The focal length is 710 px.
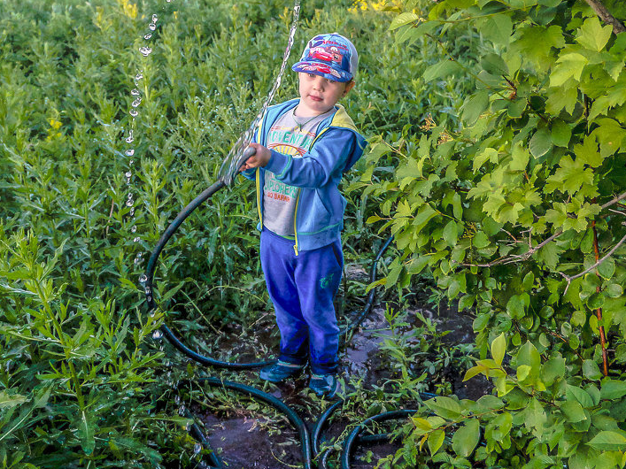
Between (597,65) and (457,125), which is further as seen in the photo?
(457,125)

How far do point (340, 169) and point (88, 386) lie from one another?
51.7 inches

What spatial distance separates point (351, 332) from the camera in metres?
3.71

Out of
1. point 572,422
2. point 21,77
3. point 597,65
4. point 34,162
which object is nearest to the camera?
point 597,65

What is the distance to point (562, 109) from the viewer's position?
6.59 ft

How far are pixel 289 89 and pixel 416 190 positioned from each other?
8.93ft

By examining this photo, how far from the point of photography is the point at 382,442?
305 centimetres

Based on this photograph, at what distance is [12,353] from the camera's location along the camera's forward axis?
2.35 metres

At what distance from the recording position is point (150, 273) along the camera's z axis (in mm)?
3171

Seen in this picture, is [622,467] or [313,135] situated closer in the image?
[622,467]

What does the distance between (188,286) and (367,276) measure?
3.44ft

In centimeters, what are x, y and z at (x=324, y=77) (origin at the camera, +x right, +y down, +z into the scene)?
(5, -64, 286)

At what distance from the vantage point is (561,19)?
1861mm

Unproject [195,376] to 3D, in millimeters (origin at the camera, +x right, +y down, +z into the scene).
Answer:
(-545, 657, 3304)

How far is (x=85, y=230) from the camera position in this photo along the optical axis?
3471mm

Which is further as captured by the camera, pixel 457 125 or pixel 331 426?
pixel 457 125

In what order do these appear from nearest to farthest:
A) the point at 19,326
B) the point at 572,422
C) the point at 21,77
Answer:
the point at 572,422 → the point at 19,326 → the point at 21,77

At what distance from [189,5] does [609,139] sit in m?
6.36

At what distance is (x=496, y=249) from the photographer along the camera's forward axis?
2.41 meters

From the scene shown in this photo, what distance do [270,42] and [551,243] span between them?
14.3 ft

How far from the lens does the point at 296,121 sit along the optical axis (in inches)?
119

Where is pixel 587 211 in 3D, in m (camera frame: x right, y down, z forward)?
(0.75, -0.06, 1.92)

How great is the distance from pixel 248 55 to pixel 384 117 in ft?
4.60
